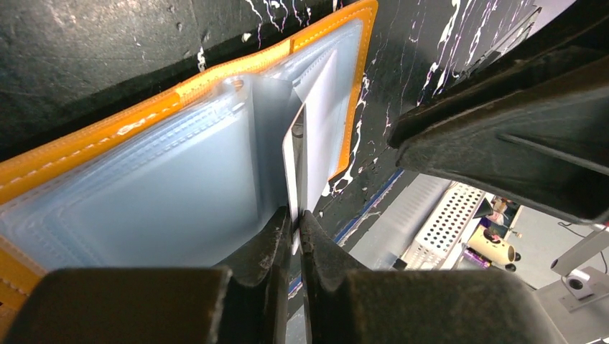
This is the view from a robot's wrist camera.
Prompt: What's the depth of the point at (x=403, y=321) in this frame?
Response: About 0.030 m.

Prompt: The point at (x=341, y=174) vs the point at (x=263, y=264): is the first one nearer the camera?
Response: No.

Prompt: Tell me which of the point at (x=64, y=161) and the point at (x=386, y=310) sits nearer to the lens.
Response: The point at (x=386, y=310).

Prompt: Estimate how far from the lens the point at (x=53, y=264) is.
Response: About 0.073 m.

